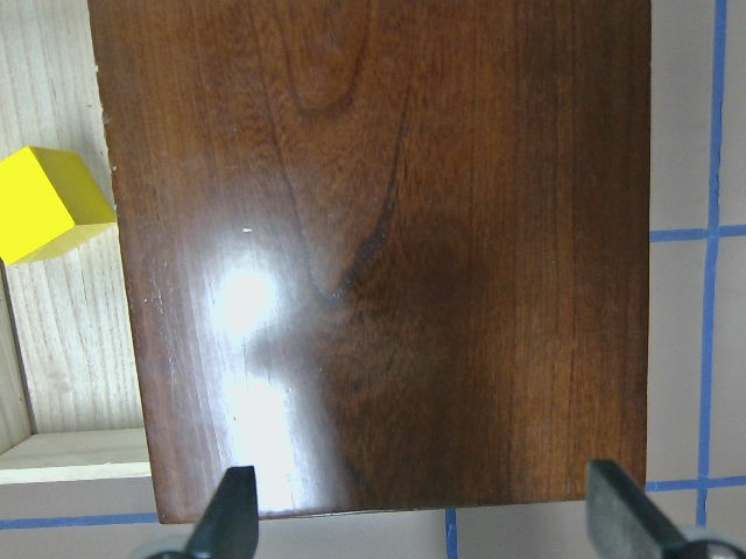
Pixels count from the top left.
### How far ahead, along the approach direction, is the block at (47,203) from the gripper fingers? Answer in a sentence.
The forward distance from the fingertips along the approach axis to the block at (47,203) is 148 millimetres.

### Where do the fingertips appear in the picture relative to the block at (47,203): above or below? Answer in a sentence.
In the picture, the fingertips are below the block at (47,203).

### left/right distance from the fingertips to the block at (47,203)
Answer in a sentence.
The left/right gap between the gripper fingers and the block at (47,203) measures 196 millimetres to the left.

